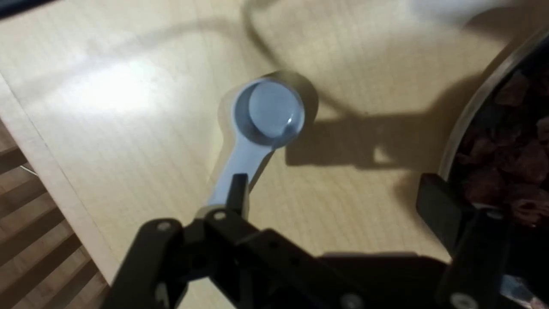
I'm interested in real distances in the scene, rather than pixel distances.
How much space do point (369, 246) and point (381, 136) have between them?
0.275 feet

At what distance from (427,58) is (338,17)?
0.192 ft

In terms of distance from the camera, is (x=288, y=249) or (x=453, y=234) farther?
(x=453, y=234)

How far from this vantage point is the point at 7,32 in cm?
18.4

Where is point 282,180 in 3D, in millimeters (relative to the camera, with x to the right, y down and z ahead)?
(4, 17, 213)

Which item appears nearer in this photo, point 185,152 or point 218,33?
point 218,33

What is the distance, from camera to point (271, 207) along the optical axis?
0.22m

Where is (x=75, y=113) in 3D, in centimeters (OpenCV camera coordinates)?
(-12.7, -2.7, 19.9)

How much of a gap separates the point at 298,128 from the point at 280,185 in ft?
0.16

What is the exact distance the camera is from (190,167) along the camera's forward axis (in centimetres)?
21.1

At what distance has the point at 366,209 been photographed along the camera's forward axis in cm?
22.0

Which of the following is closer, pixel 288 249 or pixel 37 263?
pixel 288 249

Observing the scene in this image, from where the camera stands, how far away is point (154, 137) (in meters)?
0.20

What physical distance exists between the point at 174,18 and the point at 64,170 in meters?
0.13

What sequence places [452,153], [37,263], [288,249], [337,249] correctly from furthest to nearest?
1. [37,263]
2. [337,249]
3. [452,153]
4. [288,249]

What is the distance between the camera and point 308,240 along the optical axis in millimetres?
228

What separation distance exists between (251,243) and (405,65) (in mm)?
150

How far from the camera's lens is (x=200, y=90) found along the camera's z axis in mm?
194

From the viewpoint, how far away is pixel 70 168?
21.2 centimetres

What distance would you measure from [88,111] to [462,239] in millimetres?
210

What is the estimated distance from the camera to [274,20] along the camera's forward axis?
0.18 metres

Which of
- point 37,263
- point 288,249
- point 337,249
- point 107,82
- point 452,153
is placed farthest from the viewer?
point 37,263

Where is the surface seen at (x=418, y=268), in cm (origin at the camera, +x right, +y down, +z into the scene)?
(4.2, 3.3, 9.2)
